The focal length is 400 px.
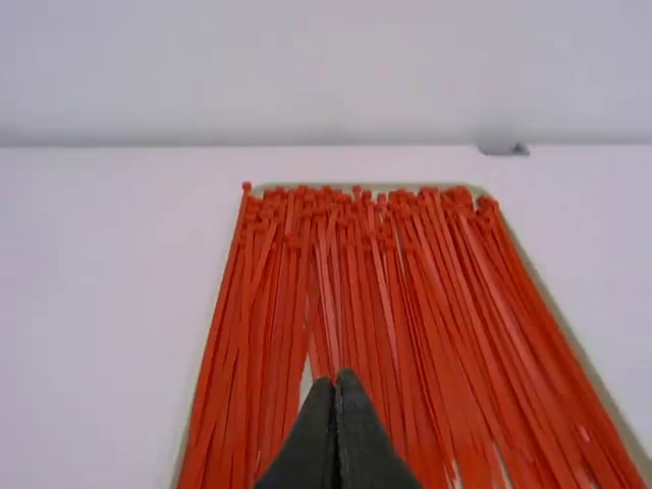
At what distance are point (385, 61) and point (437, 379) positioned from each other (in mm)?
393

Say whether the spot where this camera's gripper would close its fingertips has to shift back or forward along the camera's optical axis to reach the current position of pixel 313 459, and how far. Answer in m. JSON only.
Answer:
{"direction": "back", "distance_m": 0.037}

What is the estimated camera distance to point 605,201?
438mm

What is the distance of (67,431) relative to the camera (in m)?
0.234

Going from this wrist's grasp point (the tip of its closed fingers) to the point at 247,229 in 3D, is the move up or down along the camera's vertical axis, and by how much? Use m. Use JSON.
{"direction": "up", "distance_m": 0.052}

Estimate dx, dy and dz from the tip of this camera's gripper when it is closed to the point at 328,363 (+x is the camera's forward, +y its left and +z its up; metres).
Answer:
(0.177, 0.005, -0.044)

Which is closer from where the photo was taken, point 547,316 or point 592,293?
point 547,316

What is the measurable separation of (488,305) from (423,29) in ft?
1.136

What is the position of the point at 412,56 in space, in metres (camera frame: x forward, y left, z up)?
(0.489, -0.095, 0.237)

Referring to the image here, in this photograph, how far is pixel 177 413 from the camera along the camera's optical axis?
24.3 cm

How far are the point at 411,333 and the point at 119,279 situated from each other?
0.241 m

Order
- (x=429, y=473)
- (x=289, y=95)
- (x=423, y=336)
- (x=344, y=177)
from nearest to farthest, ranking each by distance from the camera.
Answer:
(x=429, y=473), (x=423, y=336), (x=344, y=177), (x=289, y=95)

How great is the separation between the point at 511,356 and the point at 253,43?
433 mm

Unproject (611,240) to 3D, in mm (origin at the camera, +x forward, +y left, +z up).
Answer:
(384, -270, 7)

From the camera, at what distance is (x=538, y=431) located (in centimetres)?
23.4

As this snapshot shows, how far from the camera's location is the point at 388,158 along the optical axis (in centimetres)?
50.5

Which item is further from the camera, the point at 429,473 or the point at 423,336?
the point at 423,336

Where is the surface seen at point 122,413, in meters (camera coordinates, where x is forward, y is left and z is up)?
(0.243, 0.131, -0.102)

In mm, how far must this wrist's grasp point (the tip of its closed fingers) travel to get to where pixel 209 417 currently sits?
175

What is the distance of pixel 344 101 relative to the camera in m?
0.518

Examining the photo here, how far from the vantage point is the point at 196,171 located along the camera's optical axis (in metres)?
0.468

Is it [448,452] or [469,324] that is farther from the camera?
[469,324]

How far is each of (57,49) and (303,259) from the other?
39.9 centimetres

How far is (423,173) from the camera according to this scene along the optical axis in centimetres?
47.6

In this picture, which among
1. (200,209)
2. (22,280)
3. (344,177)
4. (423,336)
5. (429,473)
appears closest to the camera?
(429,473)

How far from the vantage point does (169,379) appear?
26.1cm

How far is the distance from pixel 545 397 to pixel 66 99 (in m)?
0.602
